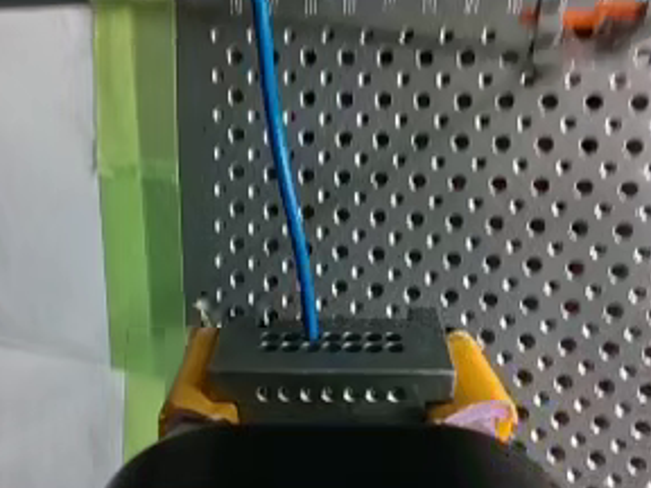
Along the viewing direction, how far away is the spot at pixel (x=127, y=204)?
It's 395 mm away.
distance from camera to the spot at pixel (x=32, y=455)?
About 455 mm from the camera.
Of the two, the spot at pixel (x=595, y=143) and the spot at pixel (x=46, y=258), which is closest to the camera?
The spot at pixel (x=595, y=143), I think.
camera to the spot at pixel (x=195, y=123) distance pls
375 mm.
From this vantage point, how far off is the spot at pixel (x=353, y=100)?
That's 353 mm.
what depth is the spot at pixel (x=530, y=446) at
I'd say 366 mm.
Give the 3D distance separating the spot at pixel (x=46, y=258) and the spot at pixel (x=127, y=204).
It comes to 68 mm.
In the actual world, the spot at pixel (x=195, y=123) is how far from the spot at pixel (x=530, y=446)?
~253 mm
